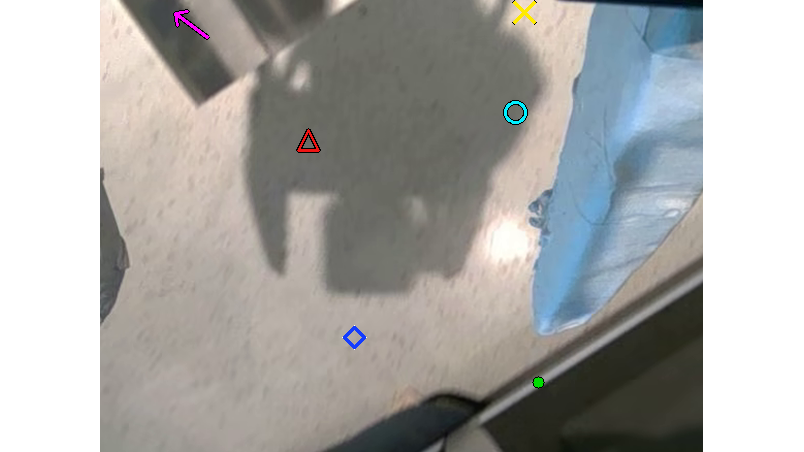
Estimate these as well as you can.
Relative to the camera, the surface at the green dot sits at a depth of 368 mm.
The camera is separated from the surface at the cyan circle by 363 mm.
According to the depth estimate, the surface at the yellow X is 350 mm from the camera.
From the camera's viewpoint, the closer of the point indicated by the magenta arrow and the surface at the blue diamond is the point indicated by the magenta arrow.
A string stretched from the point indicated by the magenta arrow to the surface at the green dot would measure 274 mm.
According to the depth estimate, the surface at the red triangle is 357 mm from the camera.
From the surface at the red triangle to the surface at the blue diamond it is 118 mm.
